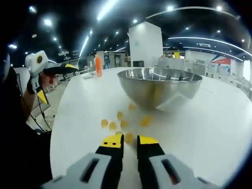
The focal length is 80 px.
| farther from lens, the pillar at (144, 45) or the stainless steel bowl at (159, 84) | the pillar |
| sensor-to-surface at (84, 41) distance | 3.71 m |
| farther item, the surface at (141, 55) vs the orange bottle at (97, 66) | the surface at (141, 55) |
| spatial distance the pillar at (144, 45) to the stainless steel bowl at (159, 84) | 3.15 m |
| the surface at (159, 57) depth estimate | 3.05 m |
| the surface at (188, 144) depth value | 0.09 m |
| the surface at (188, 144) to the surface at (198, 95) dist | 0.25 m |
